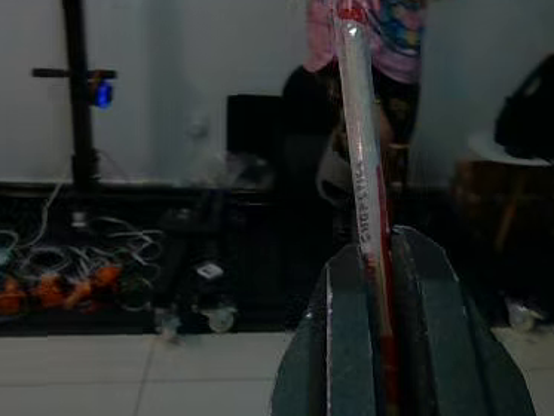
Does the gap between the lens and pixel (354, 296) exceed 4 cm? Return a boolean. True
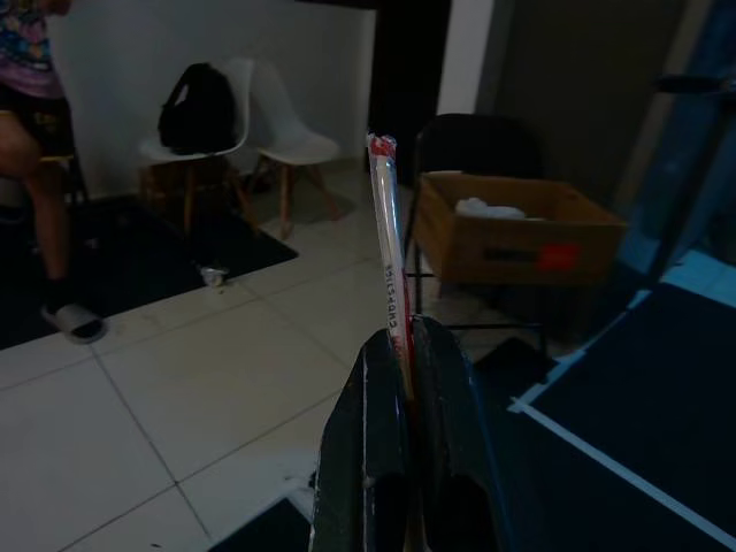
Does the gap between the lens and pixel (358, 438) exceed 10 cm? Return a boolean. False
